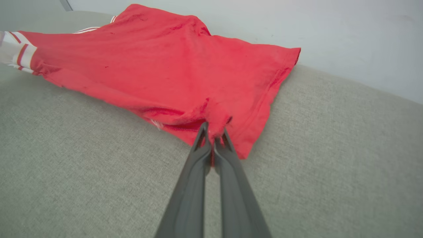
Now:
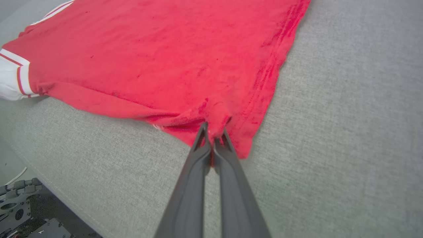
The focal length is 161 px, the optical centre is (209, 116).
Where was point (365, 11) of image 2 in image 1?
[357, 160]
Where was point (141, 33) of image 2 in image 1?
[97, 145]
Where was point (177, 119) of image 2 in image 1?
moved
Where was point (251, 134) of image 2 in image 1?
moved
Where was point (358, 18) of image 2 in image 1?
[350, 173]
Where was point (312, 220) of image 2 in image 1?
out of view
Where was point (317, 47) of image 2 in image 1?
[299, 221]
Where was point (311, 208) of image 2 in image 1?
out of view
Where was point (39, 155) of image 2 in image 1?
out of view
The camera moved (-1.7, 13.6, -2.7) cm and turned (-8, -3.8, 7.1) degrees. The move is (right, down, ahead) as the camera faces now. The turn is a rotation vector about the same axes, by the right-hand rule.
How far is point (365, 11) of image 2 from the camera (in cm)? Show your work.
In image 1: (357, 160)
Lens distortion: too large to triangulate
Estimated depth ~ 18.9 cm
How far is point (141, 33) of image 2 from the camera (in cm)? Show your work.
In image 1: (97, 145)
Lens distortion: small
With the camera's turn undone = (97, 145) rotated by (8, 3.8, -7.1) degrees = (117, 134)
Shift in y = 134 - 33 = 101 px
Pixels from centre = 134 - 116 = 18 px
Depth = (focal length * move down - pixels from centre * move ahead) / shift = (161 * 13.6 - 18 * (-2.7)) / 101 = (2189.6 - (-48.6)) / 101 = 2238.2 / 101 = 22.2 cm
